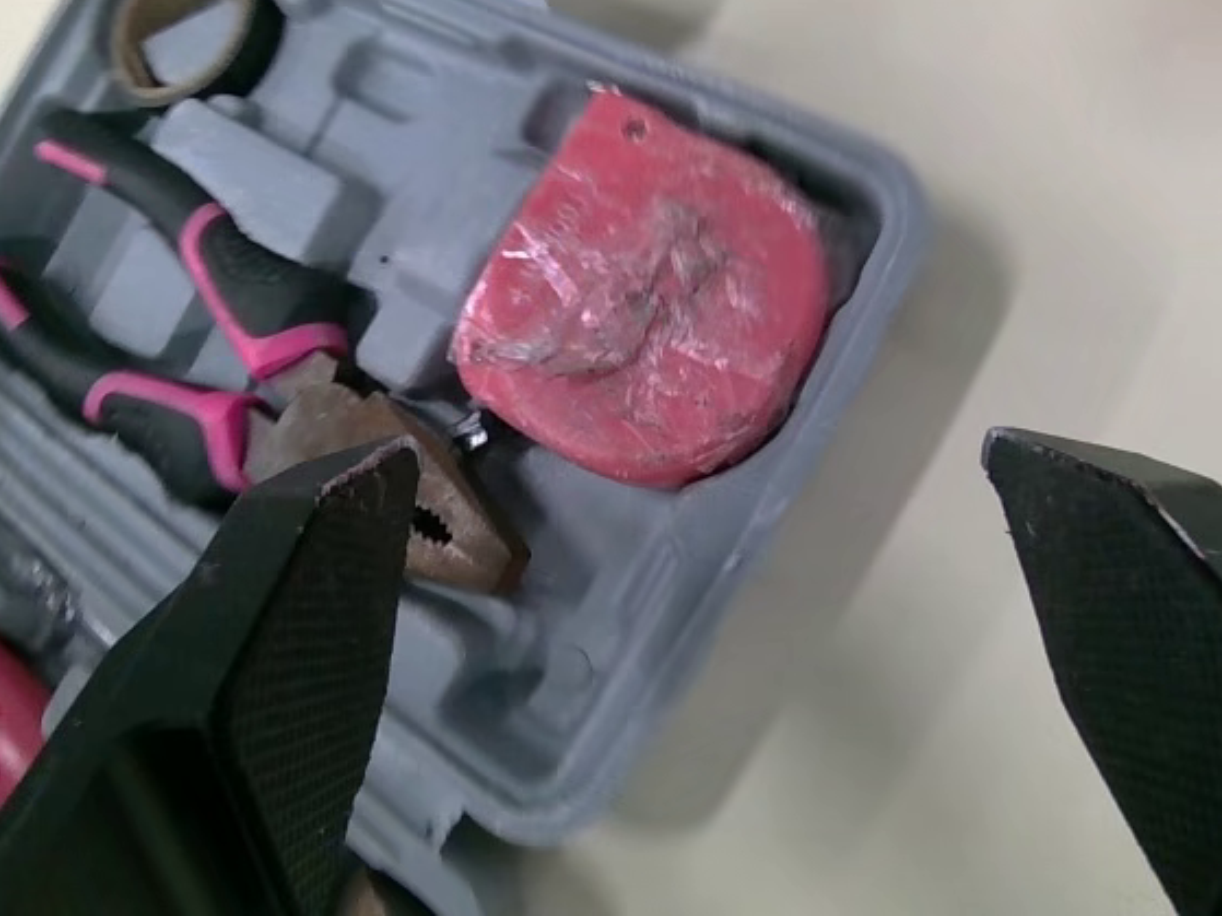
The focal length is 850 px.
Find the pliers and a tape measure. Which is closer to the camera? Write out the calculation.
Pliers: pixel (228, 276), depth: about 16.6 cm
Tape measure: pixel (645, 287), depth: about 12.8 cm
Comparison: 12.8 < 16.6
Answer: tape measure
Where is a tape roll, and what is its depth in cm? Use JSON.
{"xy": [180, 18], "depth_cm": 19.7}
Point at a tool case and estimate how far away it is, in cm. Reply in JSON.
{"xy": [628, 676], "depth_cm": 12.5}
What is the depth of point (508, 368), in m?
0.135
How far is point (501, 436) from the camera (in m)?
0.149
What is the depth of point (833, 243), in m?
0.125
